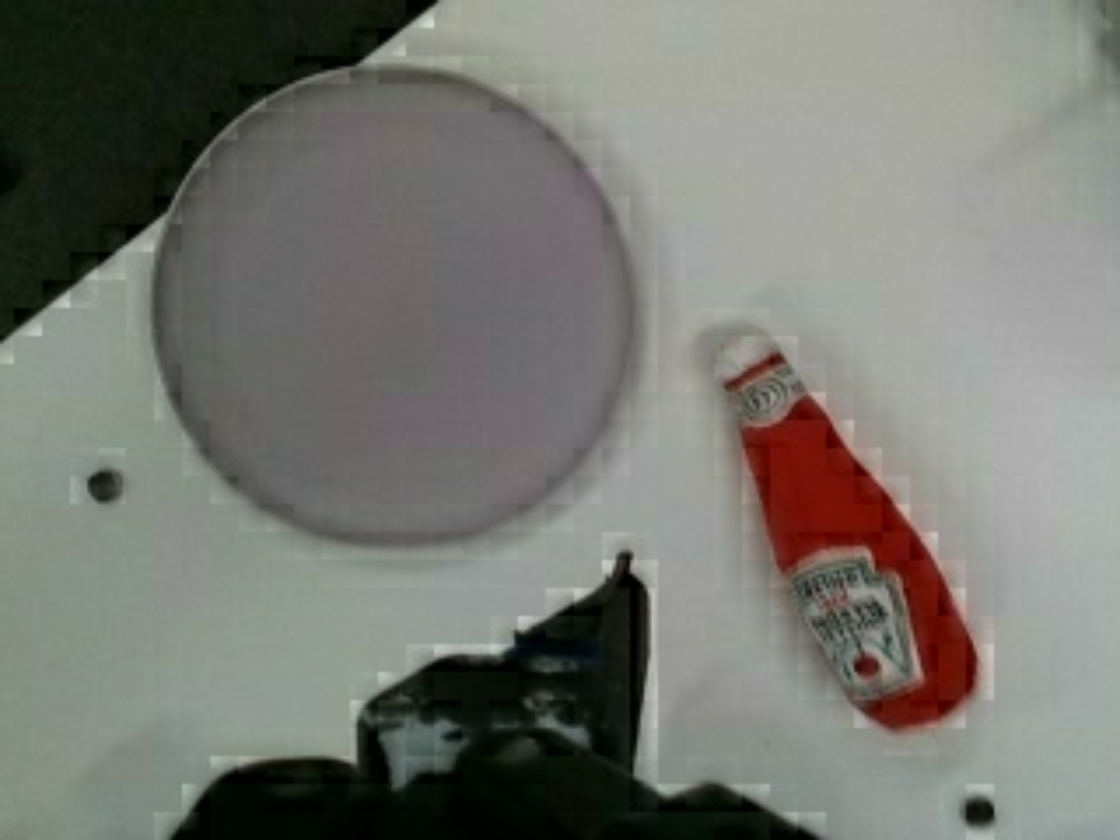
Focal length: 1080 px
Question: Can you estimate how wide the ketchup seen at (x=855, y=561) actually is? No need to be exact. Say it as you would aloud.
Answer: six centimetres

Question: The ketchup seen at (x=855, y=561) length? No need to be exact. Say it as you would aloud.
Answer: twenty centimetres

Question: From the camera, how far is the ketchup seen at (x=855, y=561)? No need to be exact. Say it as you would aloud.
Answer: fifty centimetres

